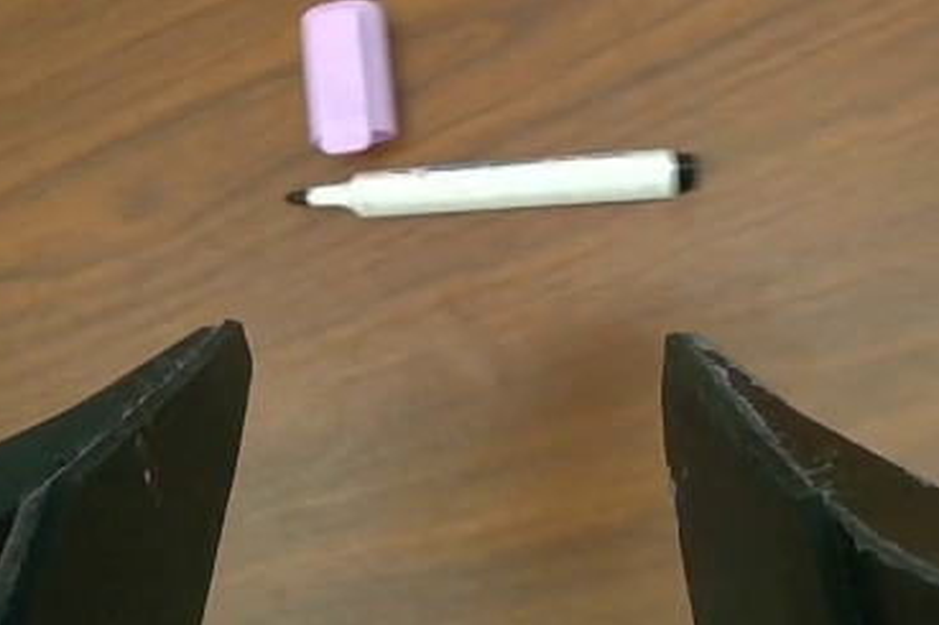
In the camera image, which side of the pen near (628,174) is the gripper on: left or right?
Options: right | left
left
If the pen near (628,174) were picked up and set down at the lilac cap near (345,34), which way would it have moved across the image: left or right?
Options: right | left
left
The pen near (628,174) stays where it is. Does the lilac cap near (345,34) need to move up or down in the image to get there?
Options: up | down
down
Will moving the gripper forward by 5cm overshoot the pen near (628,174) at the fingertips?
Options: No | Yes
No
